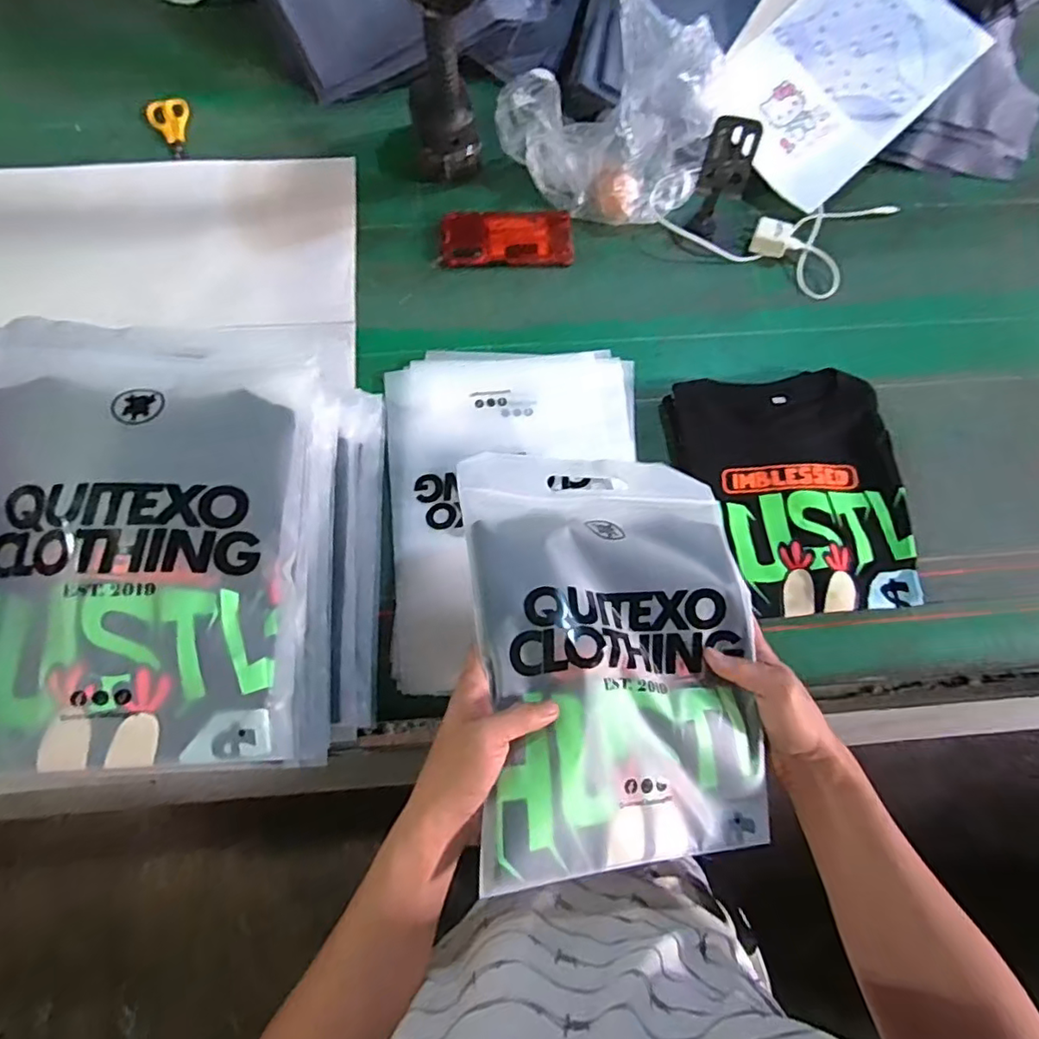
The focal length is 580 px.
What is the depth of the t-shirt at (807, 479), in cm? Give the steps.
Edges: (671, 464), (897, 464)
Actual size ≈ 24.6 cm
Size in pixels = 897 - 671 = 226 px
Distance = focal length * actual size / size in pixels = 580 * 24.6 / 226 = 63.1 cm
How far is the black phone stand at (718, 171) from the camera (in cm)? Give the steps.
Edges: (741, 117), (705, 240)
Actual size ≈ 15.6 cm
Size in pixels = sqrt((741 - 705)^2 + (240 - 117)^2) = 128 px
Distance = focal length * actual size / size in pixels = 580 * 15.6 / 128 = 70.7 cm
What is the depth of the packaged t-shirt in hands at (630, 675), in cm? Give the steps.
Edges: (601, 460), (624, 869)
Actual size ≈ 33.3 cm
Size in pixels = sqrt((624 - 601)^2 + (869 - 460)^2) = 410 px
Distance = focal length * actual size / size in pixels = 580 * 33.3 / 410 = 47.1 cm
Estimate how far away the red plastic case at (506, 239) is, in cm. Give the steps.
Edges: (440, 241), (572, 238)
Actual size ≈ 16.8 cm
Size in pixels = sqrt((572 - 440)^2 + (241 - 238)^2) = 132 px
Distance = focal length * actual size / size in pixels = 580 * 16.8 / 132 = 73.8 cm
